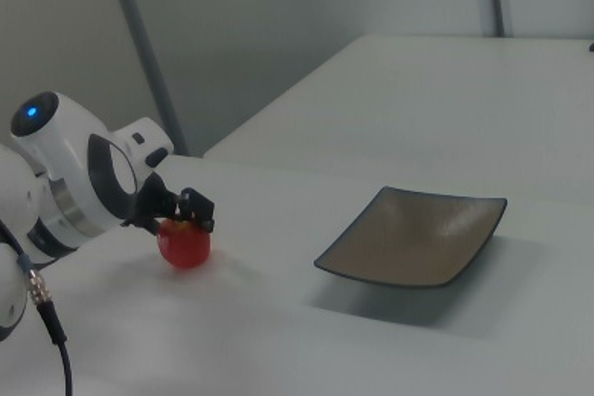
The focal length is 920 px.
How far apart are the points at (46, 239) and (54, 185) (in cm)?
6.6
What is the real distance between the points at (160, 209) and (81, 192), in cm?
24.0
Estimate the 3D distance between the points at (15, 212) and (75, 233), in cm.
23.6
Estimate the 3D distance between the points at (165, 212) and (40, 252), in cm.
23.9
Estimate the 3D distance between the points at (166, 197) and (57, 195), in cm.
22.7
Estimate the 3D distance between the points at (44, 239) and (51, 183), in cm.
6.7
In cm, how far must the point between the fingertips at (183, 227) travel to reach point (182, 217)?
7.8
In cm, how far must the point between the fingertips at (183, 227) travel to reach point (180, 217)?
7.9
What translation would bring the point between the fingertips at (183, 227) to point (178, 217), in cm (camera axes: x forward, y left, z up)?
-7.7, -1.3, 1.5
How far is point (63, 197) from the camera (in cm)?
108.4
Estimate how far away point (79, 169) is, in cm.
108.8
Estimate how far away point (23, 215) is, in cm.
88.1
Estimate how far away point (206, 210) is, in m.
1.339
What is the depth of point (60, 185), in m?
1.088
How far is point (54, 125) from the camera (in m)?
1.091
